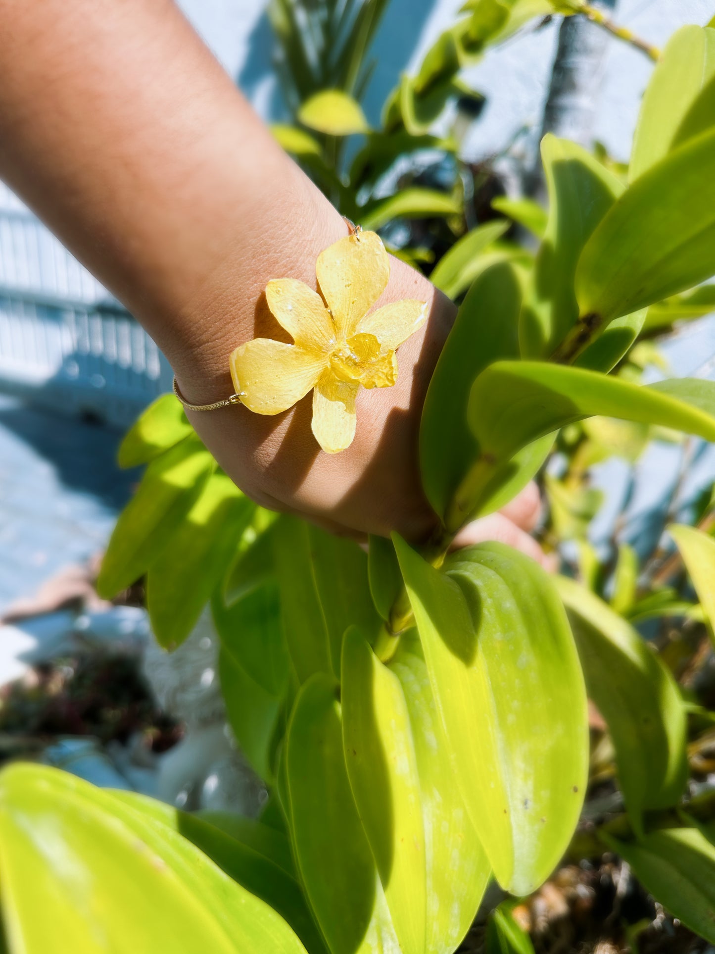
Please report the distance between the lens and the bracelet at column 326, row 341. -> 234 millimetres
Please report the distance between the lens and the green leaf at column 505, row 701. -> 227 millimetres
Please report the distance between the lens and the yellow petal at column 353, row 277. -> 232 millimetres
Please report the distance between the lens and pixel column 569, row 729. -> 223 millimetres
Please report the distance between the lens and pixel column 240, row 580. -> 331 millimetres
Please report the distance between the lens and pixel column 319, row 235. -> 236 millimetres
